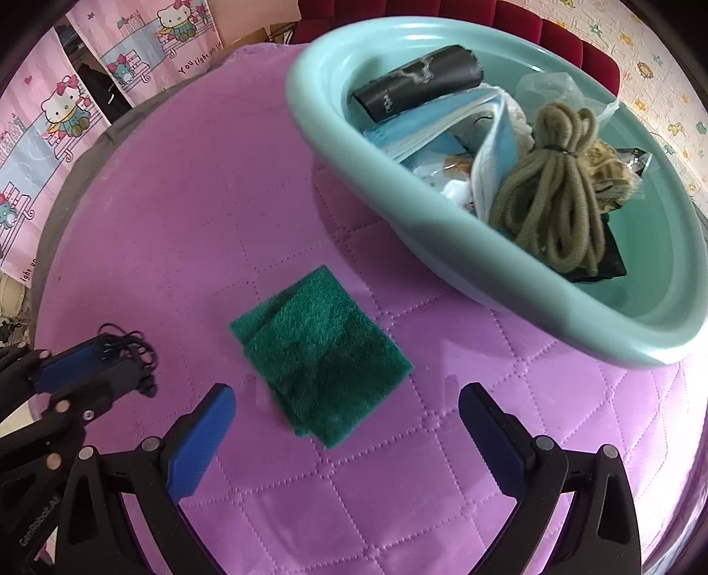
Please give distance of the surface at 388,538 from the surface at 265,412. 10.0 cm
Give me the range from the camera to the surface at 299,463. 12.5 cm
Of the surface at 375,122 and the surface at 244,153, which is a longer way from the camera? the surface at 244,153
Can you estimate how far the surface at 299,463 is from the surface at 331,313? 8.2 cm
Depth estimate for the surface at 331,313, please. 13.8 cm
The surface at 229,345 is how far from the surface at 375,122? 15.0 cm
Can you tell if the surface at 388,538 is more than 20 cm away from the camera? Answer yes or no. no
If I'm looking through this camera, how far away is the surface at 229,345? 14.5 cm
